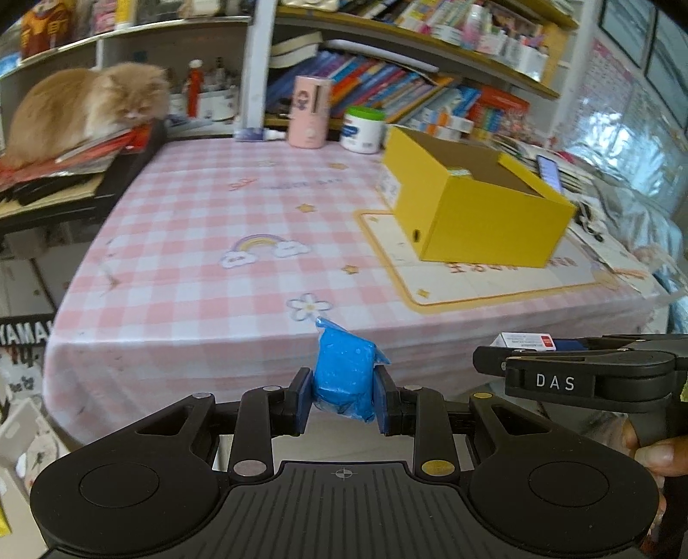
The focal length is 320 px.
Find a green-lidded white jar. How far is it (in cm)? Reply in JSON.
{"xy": [364, 123], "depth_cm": 64.3}
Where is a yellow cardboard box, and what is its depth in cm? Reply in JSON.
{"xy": [464, 202], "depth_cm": 34.8}
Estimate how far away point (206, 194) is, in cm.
44.5
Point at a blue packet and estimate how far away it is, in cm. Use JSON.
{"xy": [342, 377], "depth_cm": 14.3}
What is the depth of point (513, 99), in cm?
84.6
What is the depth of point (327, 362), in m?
0.149
